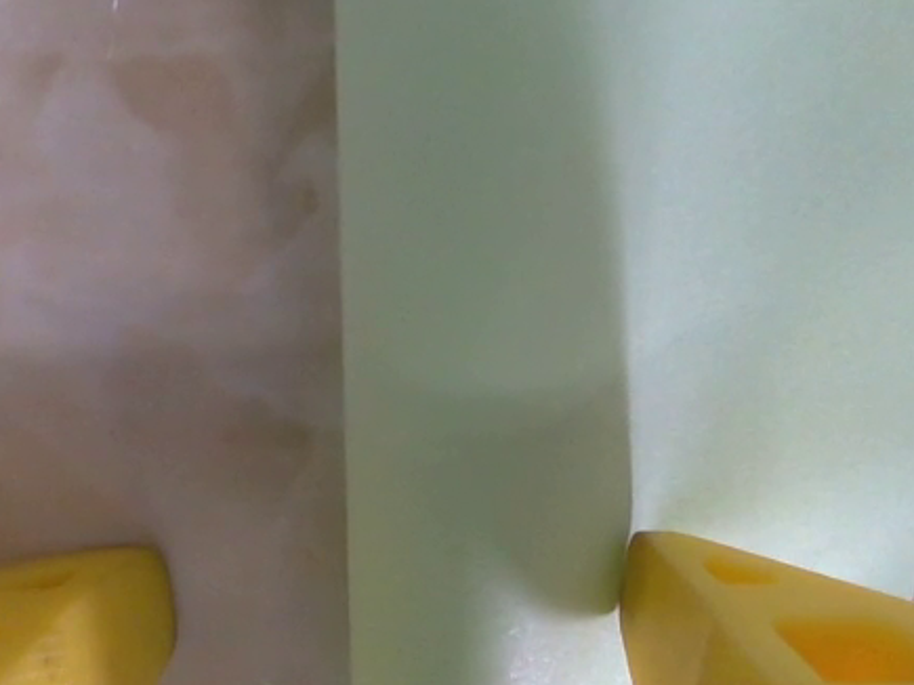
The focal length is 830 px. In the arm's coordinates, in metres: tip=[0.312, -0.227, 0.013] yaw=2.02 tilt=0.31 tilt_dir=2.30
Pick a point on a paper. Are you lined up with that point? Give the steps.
Paper: pixel (730, 114)
Where the gripper would land: (386, 569)
Gap right in the picture ≈ 0.035 m
Gap up in the picture ≈ 0.050 m
Picture right, in the arm's axes = (cos(yaw), sin(yaw)) = (cos(2.02), sin(2.02)) = (-0.434, 0.901)
Picture up, in the arm's axes = (-sin(yaw), cos(yaw)) = (-0.901, -0.434)
Move = gap right · picture right + gap up · picture up = 0.035 · (-0.434, 0.901) + 0.050 · (-0.901, -0.434) = (-0.060, 0.010) m
Goal = tip + move = (0.312, -0.227) + (-0.060, 0.010) = (0.252, -0.217) m
Length of the move = √((-0.060)² + 0.010²) = 0.061 m
Lined up (within 0.02 m)? 0.061 ≥ 0.02, so no
